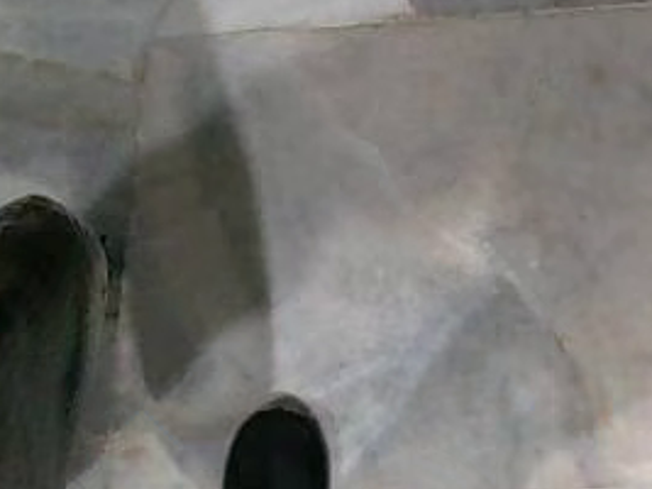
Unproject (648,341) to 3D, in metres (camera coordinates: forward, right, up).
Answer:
(0.640, 0.210, -0.063)

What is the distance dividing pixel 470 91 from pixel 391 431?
22.8 centimetres

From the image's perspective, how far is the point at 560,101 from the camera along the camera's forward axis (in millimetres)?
642

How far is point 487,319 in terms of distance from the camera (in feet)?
2.12

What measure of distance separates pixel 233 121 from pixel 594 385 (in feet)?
0.96

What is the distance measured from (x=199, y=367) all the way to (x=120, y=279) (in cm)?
7.8

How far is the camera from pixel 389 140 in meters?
0.65

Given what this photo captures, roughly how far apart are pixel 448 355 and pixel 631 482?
145 millimetres

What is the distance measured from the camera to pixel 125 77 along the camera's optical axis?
65.7cm

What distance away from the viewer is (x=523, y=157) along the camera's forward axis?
2.111ft

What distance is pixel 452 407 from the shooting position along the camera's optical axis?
25.45 inches

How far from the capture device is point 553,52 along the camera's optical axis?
25.30 inches

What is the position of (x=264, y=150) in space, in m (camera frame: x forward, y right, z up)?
(0.652, -0.040, 0.062)

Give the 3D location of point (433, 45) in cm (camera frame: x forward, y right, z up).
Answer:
(64.6, 7.0, 13.0)

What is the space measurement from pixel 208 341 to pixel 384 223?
0.457 feet

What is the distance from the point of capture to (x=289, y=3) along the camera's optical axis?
2.137 ft

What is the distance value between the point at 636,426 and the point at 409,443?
14.8cm

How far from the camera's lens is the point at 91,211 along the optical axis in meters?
0.66
